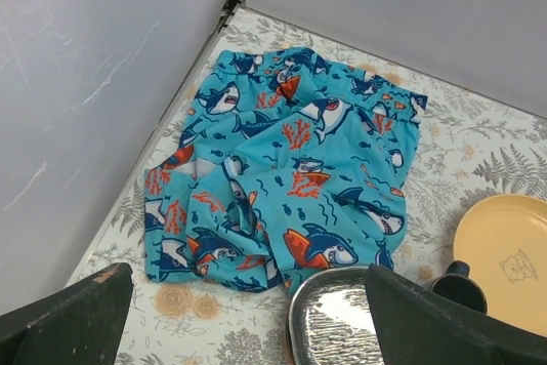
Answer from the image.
How far does the blue shark-print cloth at pixel (279, 186) sit from the gripper fingertips (m)? Format: JSON
Answer: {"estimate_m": 0.328}
For alignment with the cup at pixel (455, 285), would you move the gripper left or right? Format: JSON
Answer: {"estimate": "right"}
Give the depth of the dark grey plate at pixel (336, 352) relative to the camera. Use m. Format: JSON
Answer: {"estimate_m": 0.454}
